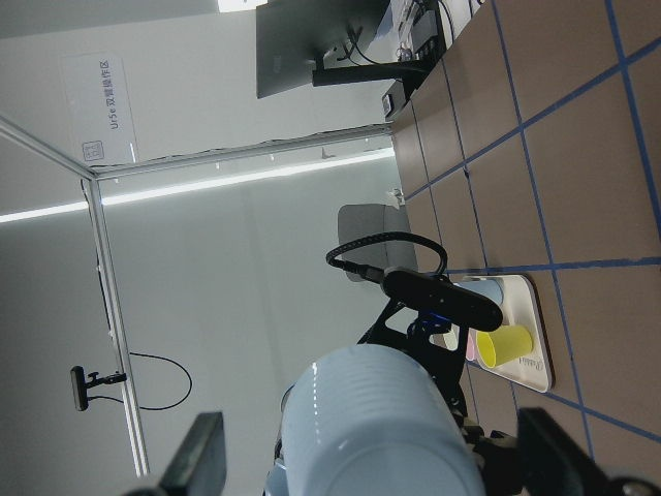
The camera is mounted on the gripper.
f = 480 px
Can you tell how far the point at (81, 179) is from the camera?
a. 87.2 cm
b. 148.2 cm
b.
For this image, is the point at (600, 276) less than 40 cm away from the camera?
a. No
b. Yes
a.
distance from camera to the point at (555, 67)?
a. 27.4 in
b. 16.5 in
a.
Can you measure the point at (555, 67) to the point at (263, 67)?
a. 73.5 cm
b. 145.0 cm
a.
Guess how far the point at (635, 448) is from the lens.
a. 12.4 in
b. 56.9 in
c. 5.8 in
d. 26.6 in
d.
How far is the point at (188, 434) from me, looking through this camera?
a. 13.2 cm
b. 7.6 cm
a.
